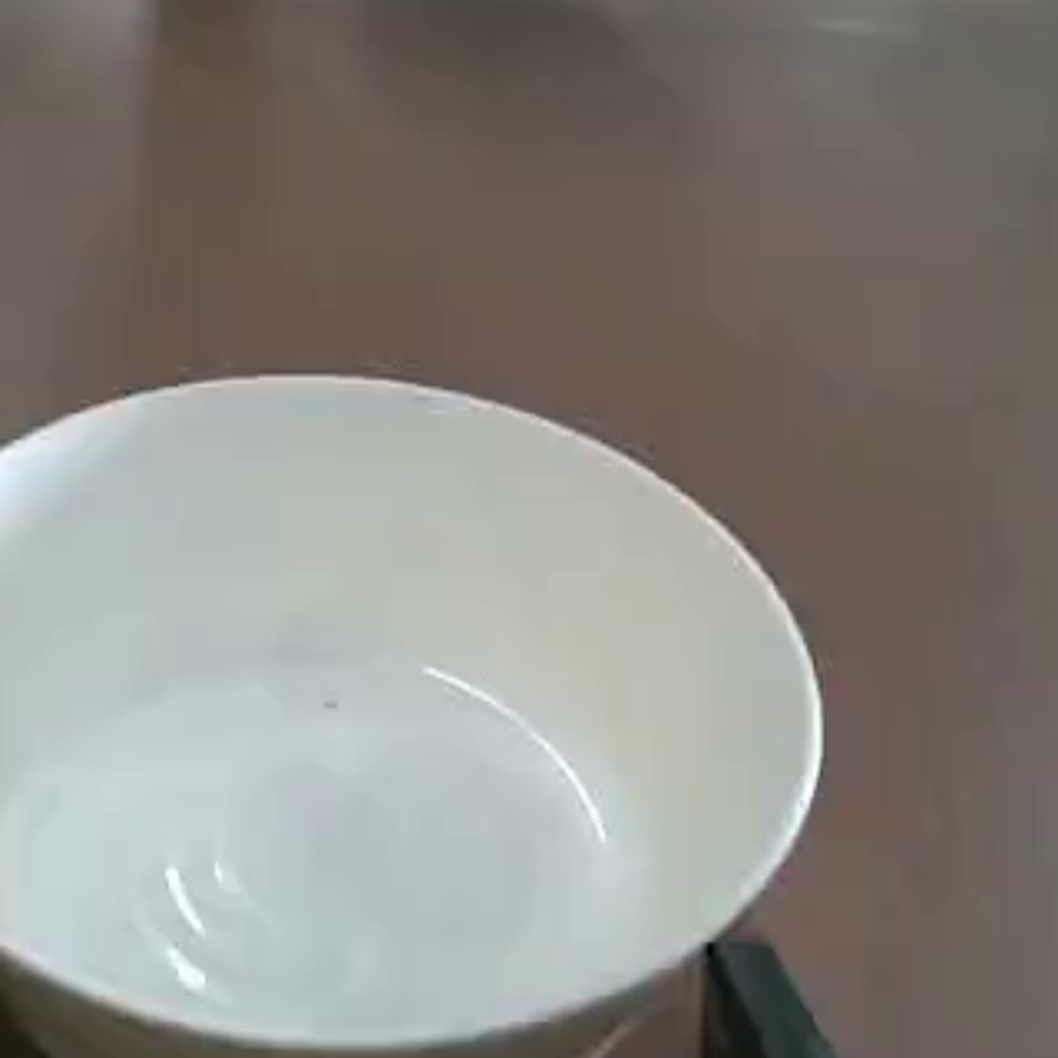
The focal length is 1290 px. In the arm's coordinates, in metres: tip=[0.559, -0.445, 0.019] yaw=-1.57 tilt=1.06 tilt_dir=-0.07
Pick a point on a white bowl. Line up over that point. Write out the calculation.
White bowl: at (335, 732)
Going straight down, the gripper lands at: (320, 1009)
Gap right in the image ~ 0.000 m
Gap up in the image ~ 0.043 m
Image right, in the arm's axes = (cos(yaw), sin(yaw)) = (cos(-1.57), sin(-1.57)) = (0.001, -1.000)
Image up, in the arm's axes = (-sin(yaw), cos(yaw)) = (1.000, 0.001)
Move = gap right * image right + gap up * image up = 0.000 * (0.001, -1.000) + 0.043 * (1.000, 0.001) = (0.043, 0.000) m
Target = tip + move = (0.559, -0.445) + (0.043, 0.000) = (0.602, -0.445) m
Distance to move = sqrt(0.043**2 + 0.000**2) = 0.043 m
Already lined up (within 0.02 m)? 0.043 >= 0.02, so no
